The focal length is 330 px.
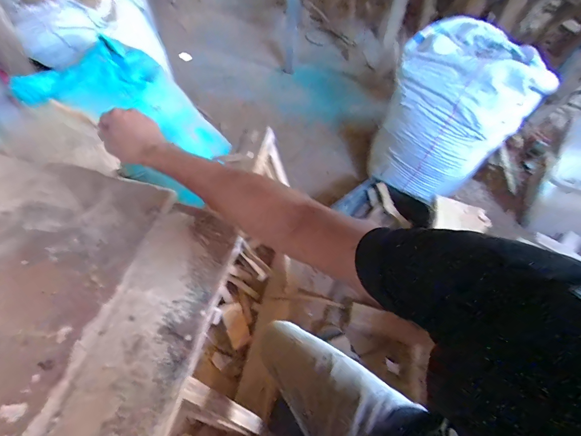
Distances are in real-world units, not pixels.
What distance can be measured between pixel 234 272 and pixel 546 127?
64.54 inches

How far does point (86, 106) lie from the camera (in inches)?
44.16

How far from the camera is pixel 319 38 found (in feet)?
7.729

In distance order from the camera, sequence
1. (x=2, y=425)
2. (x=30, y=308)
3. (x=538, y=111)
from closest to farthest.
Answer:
1. (x=2, y=425)
2. (x=30, y=308)
3. (x=538, y=111)

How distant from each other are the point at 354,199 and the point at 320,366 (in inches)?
35.43

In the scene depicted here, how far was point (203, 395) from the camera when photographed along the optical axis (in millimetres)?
679

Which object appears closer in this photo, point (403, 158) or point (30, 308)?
point (30, 308)

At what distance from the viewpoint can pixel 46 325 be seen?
1.367ft

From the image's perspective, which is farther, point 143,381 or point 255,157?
point 255,157

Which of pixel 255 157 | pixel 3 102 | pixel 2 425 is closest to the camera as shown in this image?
pixel 2 425

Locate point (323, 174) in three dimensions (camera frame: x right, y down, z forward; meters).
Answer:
(0.179, -0.236, 1.778)

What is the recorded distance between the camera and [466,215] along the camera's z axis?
1219 mm

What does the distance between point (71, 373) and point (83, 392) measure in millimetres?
28

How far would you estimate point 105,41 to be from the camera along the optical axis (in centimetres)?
109.5

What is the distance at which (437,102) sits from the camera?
1.144 metres

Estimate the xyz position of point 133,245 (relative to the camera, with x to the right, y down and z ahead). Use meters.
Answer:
(-0.235, 0.042, 0.493)

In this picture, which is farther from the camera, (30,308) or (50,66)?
(50,66)

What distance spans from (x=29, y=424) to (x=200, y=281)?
0.236m

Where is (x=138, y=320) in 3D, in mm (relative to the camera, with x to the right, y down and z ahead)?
(-204, 138, 440)

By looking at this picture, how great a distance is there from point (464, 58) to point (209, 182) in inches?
41.72

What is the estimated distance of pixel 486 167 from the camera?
1526 millimetres

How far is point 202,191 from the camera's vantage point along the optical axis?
0.497 metres

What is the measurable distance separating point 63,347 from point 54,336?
20mm
